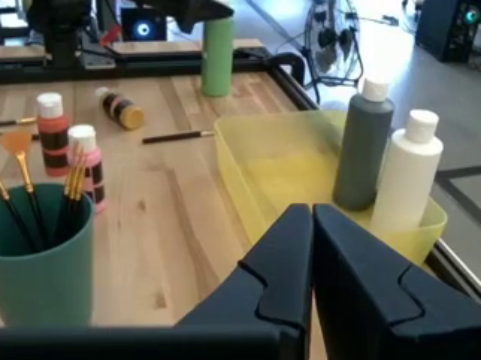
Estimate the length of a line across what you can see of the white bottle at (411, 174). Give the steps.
Physical span ≈ 4.7 cm
Edges: (383, 166), (432, 180)
Apparent span = √((432 − 383)² + (180 − 166)²) = 51 px
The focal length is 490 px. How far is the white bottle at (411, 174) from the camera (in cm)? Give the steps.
Depth = focal length × physical span / apparent span = 490 × 4.7 / 51 = 45.2 cm
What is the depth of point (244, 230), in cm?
53.6
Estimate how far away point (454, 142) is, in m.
2.517
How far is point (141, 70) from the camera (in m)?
0.860
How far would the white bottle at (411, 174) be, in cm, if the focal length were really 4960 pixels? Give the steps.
Depth = focal length × physical span / apparent span = 4960 × 4.7 / 51 = 457.1 cm
